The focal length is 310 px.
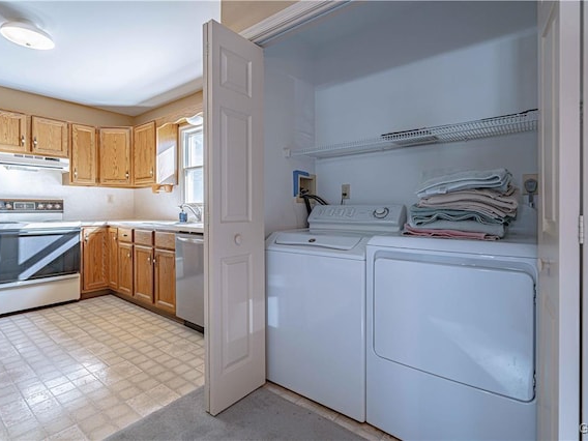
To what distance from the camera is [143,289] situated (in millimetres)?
3240

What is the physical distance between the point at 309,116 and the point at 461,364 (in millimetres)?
1846

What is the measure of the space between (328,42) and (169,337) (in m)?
2.68

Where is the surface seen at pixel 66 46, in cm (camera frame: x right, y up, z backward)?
(-195, 150, -262)

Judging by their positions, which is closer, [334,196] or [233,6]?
[233,6]

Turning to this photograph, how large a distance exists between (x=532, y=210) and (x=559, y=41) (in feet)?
3.54

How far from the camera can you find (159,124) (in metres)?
3.79

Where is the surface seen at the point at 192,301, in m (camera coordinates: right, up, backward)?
(-0.88, -0.70, -2.66)

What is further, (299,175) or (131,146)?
(131,146)

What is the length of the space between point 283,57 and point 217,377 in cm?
203

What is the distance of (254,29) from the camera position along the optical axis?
67.4 inches

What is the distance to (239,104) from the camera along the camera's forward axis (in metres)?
1.69

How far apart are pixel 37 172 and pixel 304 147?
3.45 meters

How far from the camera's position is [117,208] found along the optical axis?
4451 millimetres

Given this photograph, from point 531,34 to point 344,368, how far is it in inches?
76.4

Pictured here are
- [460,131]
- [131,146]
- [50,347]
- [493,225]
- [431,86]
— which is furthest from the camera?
[131,146]

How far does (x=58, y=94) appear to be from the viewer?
367 cm

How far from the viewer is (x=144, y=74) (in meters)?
3.19

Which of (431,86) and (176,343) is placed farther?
(176,343)

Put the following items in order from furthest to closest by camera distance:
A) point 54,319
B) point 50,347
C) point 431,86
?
point 54,319 > point 50,347 > point 431,86

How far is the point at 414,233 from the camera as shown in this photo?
1555mm

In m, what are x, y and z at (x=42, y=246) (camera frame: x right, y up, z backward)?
(-2.68, -0.28, -3.24)

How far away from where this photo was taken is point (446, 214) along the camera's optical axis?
1491 mm
